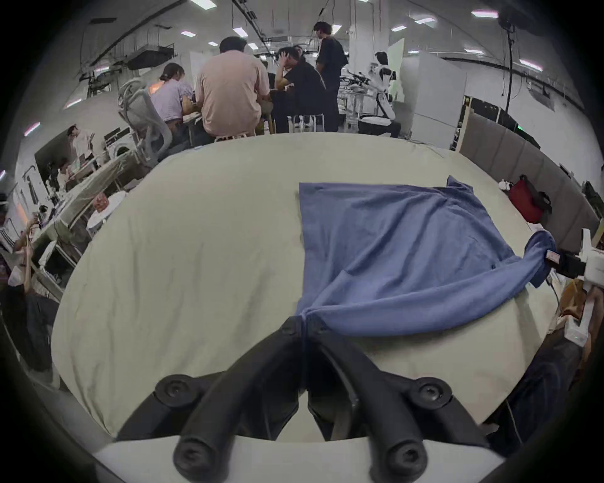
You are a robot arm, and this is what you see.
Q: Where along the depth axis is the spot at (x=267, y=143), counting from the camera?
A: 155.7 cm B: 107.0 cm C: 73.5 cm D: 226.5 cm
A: C
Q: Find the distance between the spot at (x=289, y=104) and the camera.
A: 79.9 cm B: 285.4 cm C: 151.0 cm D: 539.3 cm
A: C
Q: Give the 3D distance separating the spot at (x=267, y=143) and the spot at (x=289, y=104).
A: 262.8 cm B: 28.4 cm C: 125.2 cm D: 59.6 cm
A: C
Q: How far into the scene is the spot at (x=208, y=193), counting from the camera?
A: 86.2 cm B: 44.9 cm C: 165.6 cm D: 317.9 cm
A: B
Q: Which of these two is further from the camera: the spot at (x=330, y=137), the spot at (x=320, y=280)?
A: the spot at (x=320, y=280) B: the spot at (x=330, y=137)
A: B
